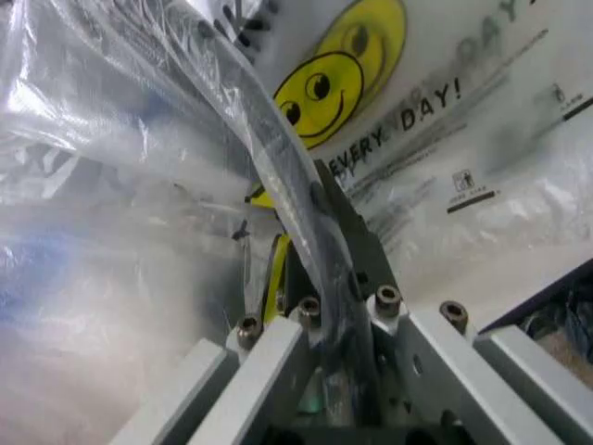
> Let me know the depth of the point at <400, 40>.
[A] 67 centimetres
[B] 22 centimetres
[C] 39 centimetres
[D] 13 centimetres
B
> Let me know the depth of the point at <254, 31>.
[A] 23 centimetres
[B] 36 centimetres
A
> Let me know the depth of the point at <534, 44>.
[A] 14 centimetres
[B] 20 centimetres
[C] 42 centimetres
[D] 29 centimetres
B
